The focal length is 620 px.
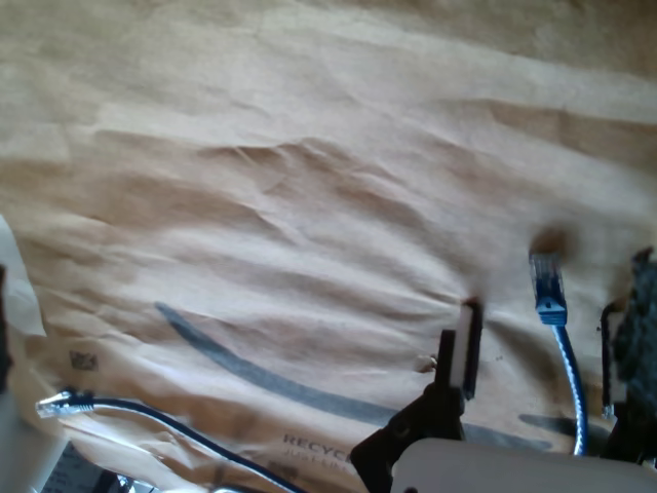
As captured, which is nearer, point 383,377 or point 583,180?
point 583,180

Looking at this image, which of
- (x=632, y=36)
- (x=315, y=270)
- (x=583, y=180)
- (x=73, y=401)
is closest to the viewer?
(x=632, y=36)

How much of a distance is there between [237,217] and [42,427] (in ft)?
1.200

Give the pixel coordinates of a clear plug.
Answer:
[63, 405]

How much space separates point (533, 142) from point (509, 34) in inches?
1.67

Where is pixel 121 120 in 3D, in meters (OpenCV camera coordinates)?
(-0.079, -0.050, 0.244)

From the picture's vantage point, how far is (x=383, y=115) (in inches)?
8.45

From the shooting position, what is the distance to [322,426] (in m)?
0.417

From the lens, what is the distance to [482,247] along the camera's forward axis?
0.262 meters

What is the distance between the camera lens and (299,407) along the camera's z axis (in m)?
0.405

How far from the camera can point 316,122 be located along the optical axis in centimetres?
22.1

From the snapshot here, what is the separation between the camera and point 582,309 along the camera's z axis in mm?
278

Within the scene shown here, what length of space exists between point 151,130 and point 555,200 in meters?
0.157

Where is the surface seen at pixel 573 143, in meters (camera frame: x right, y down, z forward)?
(0.084, -0.036, 0.214)

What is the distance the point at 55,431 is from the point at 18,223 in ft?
0.896

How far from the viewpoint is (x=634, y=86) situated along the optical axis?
0.638 ft

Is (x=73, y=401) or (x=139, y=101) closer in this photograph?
(x=139, y=101)

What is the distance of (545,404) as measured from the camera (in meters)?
0.341
